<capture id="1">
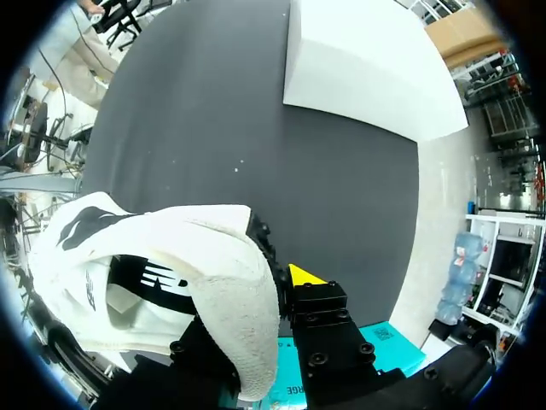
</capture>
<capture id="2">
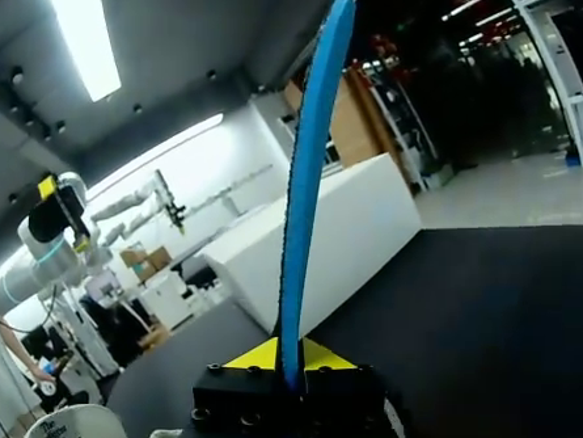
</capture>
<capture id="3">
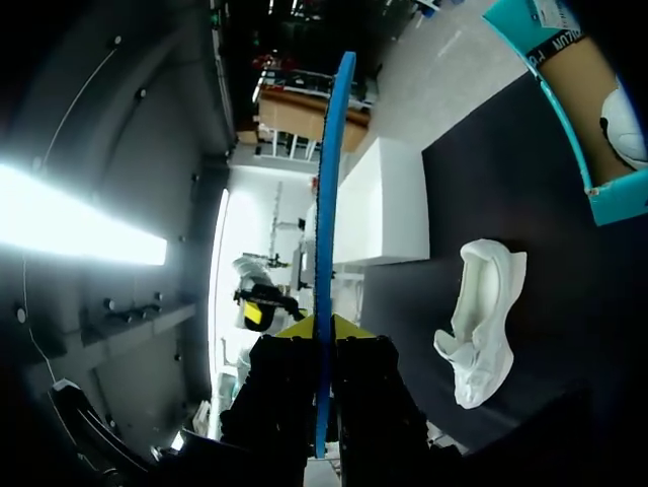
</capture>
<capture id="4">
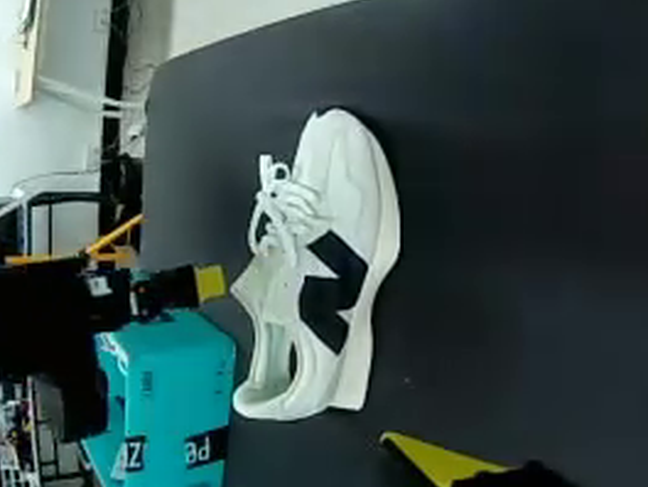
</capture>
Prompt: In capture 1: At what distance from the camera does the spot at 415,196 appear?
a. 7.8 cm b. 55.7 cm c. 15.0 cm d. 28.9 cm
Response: d

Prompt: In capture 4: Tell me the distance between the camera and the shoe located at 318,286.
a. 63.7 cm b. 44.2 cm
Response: b

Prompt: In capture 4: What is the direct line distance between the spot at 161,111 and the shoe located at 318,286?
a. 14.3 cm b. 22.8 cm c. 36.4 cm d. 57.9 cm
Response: d

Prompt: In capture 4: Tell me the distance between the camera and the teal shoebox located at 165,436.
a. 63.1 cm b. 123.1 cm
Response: a

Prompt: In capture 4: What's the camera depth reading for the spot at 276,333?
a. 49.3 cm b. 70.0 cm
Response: a

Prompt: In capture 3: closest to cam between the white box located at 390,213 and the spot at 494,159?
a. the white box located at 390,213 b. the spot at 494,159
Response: b

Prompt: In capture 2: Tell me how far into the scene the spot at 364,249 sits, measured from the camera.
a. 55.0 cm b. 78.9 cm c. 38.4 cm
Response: c

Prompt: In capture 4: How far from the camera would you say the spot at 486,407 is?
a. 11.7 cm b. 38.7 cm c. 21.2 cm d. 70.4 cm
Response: b

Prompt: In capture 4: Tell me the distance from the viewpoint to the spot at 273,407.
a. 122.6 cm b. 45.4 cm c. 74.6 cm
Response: b

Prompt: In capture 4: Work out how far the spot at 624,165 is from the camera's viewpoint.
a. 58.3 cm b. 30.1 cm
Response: b

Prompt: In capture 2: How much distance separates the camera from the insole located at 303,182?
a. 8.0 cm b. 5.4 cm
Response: a

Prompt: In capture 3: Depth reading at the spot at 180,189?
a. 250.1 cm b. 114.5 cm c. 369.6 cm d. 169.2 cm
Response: c

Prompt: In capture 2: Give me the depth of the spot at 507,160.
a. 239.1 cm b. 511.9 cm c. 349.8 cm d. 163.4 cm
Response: a

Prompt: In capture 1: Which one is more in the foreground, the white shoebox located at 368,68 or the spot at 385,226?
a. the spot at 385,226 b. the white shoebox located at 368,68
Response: b

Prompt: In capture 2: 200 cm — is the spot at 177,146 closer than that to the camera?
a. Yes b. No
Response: b

